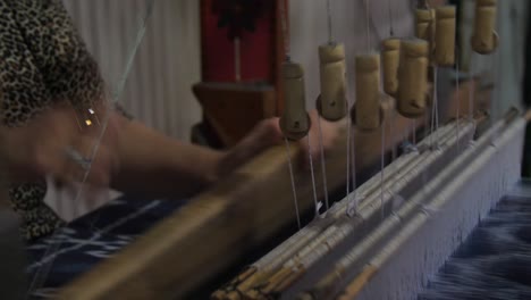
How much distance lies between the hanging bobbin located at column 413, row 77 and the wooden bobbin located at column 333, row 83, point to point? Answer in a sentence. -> Measured in 3D, the distance from the hanging bobbin located at column 413, row 77 to the wooden bobbin located at column 333, row 83 is 14 cm.
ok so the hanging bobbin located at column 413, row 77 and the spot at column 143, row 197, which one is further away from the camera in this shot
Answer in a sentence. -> When the hanging bobbin located at column 413, row 77 and the spot at column 143, row 197 are compared by camera distance, the farther is the spot at column 143, row 197.
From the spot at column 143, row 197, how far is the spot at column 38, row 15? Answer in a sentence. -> The spot at column 143, row 197 and the spot at column 38, row 15 are 37 cm apart.
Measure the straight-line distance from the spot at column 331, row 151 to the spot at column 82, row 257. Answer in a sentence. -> A straight line from the spot at column 331, row 151 to the spot at column 82, row 257 would be 41 cm long.
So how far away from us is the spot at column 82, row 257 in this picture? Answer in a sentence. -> The spot at column 82, row 257 lies at roughly 169 cm from the camera.
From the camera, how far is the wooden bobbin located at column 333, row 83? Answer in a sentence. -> The depth of the wooden bobbin located at column 333, row 83 is 139 cm.
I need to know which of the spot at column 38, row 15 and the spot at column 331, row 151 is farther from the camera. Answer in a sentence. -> Of the spot at column 38, row 15 and the spot at column 331, row 151, the one farther from the camera is the spot at column 38, row 15.
